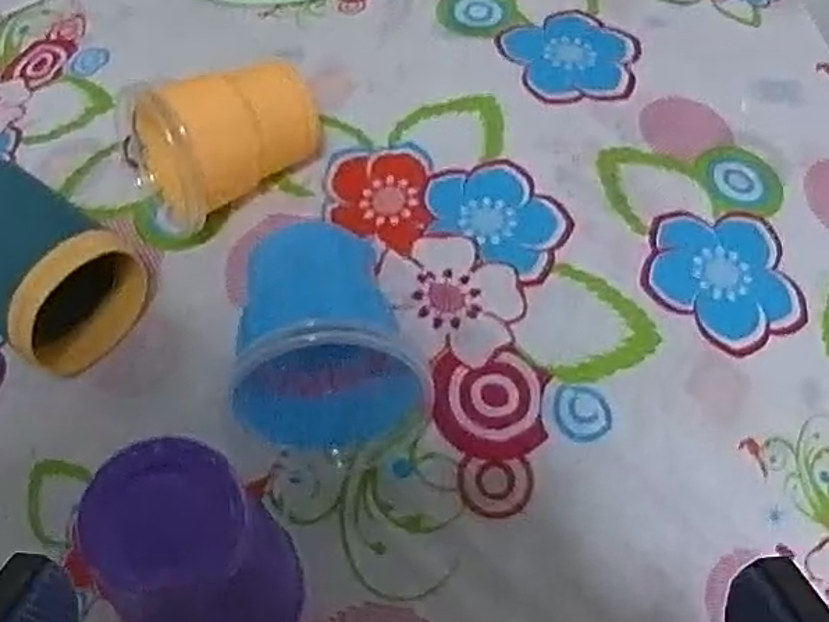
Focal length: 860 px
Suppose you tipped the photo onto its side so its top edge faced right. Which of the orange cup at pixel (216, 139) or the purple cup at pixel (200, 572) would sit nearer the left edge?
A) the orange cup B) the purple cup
B) the purple cup
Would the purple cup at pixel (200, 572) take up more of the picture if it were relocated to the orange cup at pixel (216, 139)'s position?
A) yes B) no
B) no
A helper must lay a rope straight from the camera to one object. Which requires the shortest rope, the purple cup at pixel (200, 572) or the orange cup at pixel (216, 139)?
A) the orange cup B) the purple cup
B) the purple cup
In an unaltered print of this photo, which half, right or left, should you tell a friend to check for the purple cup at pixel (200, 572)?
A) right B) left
B) left
